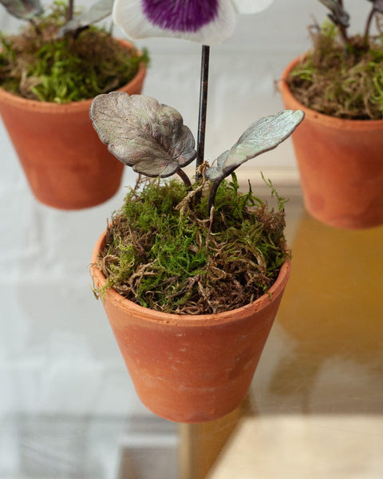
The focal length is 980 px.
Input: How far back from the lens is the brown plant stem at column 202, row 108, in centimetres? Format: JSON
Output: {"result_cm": 40.1}
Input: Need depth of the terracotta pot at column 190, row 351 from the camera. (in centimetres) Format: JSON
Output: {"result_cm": 40.2}
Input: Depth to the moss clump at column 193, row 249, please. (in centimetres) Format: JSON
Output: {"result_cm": 40.2}
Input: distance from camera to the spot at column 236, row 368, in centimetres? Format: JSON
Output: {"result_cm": 42.2}
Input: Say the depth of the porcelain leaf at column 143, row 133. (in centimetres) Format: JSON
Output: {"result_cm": 39.1}
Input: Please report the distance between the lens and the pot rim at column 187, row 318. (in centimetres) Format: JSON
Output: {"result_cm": 38.8}
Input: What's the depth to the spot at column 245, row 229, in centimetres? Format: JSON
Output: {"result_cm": 41.2}
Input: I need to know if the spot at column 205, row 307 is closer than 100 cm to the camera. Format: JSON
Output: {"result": true}
